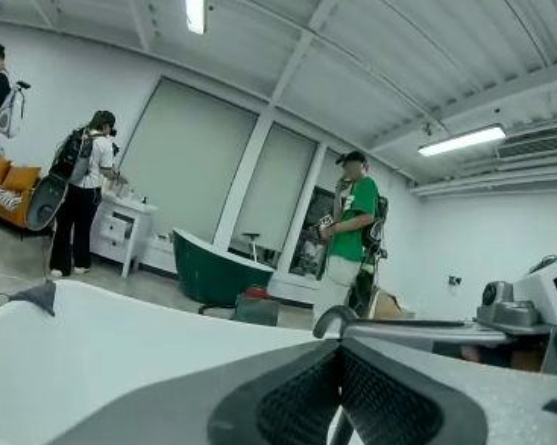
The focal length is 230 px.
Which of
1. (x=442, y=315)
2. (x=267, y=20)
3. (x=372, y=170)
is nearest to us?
(x=267, y=20)

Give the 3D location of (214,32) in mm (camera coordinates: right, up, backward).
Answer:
(-867, 2233, -2337)

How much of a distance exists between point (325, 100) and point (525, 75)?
2435mm

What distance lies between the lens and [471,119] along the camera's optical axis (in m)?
1.966

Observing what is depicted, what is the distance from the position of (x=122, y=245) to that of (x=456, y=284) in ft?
15.026

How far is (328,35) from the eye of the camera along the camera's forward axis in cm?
188.5

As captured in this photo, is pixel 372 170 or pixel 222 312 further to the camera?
pixel 372 170

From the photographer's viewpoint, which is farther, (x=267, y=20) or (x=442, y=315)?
(x=442, y=315)

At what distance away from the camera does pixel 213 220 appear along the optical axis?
130.60 inches

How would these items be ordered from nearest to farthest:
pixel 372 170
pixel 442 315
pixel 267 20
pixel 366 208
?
pixel 366 208 → pixel 267 20 → pixel 442 315 → pixel 372 170

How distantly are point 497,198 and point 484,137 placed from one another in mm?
1454

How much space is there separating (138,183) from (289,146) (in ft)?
7.318

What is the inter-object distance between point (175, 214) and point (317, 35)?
2.757 meters

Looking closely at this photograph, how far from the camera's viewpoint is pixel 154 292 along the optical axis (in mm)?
2386

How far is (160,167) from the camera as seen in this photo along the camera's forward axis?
313.1 cm

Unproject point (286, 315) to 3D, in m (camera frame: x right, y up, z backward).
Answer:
(0.068, -1.210, -2.892)

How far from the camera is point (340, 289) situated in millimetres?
1592

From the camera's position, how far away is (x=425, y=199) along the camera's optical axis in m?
3.919

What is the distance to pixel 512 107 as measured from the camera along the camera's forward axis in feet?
4.765

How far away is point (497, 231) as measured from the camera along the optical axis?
7.841 ft

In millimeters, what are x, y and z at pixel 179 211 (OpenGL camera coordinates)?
(-1380, 148, -3211)

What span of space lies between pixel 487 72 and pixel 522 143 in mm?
1045

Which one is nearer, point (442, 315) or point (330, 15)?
point (330, 15)
